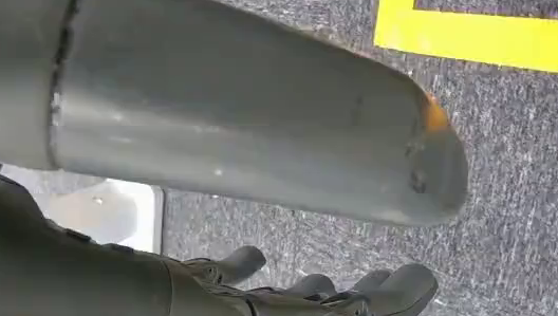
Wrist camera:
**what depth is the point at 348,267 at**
roughly 769 mm

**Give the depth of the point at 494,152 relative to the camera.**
roughly 572 mm

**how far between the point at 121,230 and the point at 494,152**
roughly 945 mm

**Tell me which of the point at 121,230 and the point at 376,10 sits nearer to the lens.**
the point at 376,10

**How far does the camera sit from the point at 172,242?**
roughly 1134 mm

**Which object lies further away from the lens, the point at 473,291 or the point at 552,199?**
the point at 473,291

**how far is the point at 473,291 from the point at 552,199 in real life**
roughly 171 mm

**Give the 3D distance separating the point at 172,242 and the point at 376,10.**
roughly 747 mm

